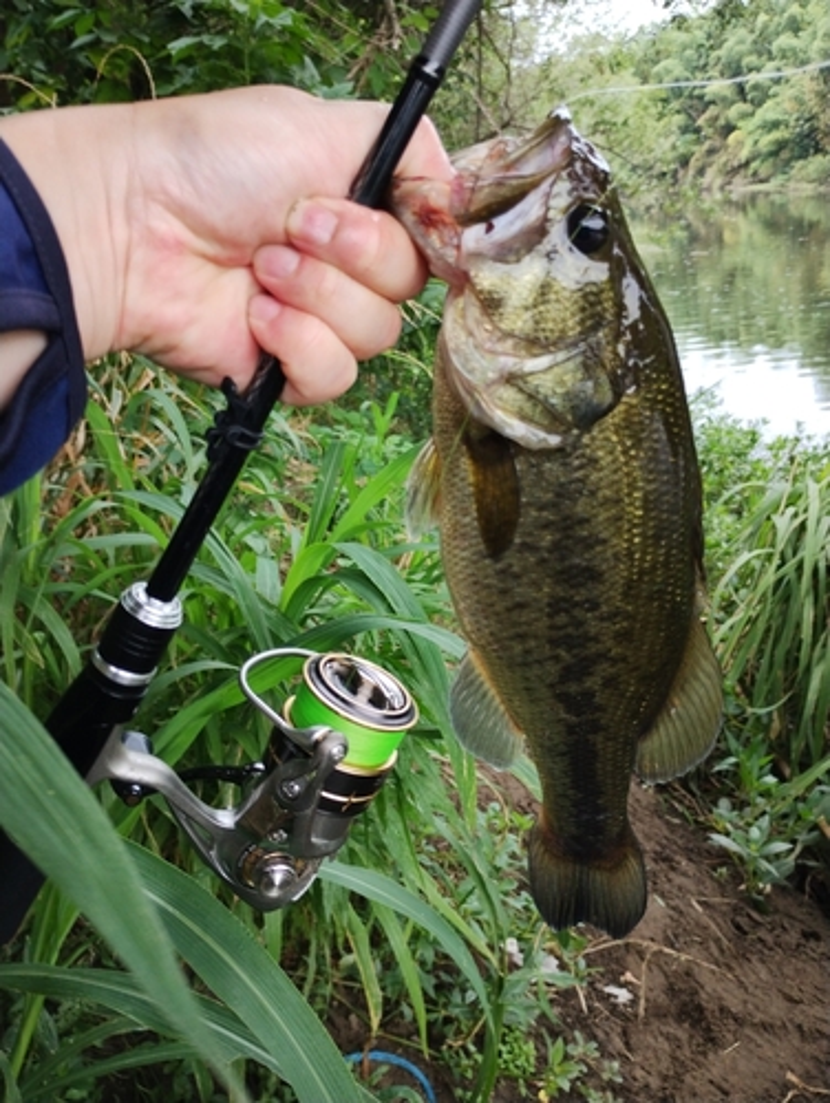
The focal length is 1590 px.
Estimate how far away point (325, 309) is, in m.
0.576
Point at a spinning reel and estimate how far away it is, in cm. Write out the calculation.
Pixel: (288, 779)
Edge pixels: (188, 834), (409, 698)
Size in the image = √((409 − 188)² + (834 − 698)²) = 259 px
Actual size ≈ 9.1 cm
Depth = focal length × actual size ÷ size in the image = 1590 × 9.1 ÷ 259 = 55.9 cm
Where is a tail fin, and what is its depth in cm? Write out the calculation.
Pixel: (588, 885)
Edge pixels: (528, 868), (645, 901)
Size in the image = √((645 − 528)² + (901 − 868)²) = 122 px
Actual size ≈ 5.0 cm
Depth = focal length × actual size ÷ size in the image = 1590 × 5.0 ÷ 122 = 65.2 cm
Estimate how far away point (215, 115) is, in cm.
55.6
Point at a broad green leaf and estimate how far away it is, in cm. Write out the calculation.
Pixel: (411, 912)
Edge pixels: (327, 863), (488, 1000)
Size in the image = √((488 − 327)² + (1000 − 863)²) = 211 px
Actual size ≈ 9.0 cm
Depth = focal length × actual size ÷ size in the image = 1590 × 9.0 ÷ 211 = 67.8 cm
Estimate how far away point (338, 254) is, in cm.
55.7
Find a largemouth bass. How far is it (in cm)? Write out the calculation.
Pixel: (566, 508)
Edge pixels: (519, 144), (612, 932)
Size in the image = √((612 − 519)² + (932 − 144)²) = 793 px
Actual size ≈ 29.3 cm
Depth = focal length × actual size ÷ size in the image = 1590 × 29.3 ÷ 793 = 58.7 cm
